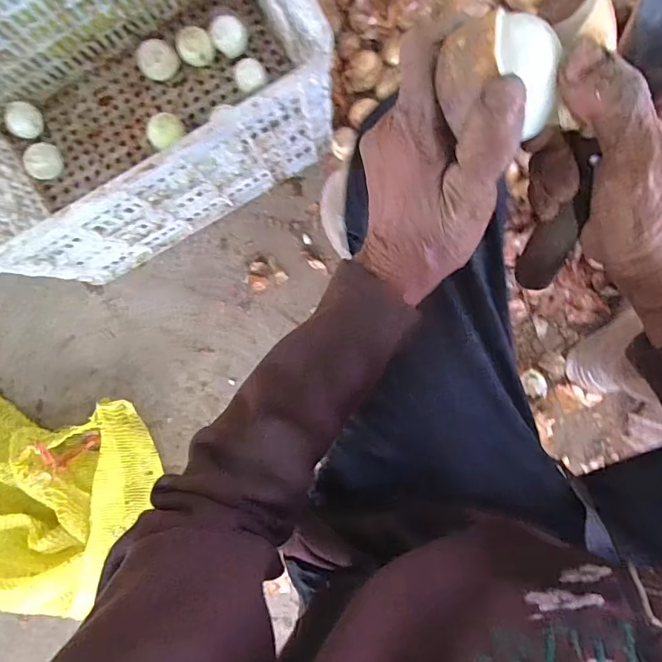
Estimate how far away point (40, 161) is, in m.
0.762
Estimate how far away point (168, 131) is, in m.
0.748
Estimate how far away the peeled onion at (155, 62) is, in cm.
77.6
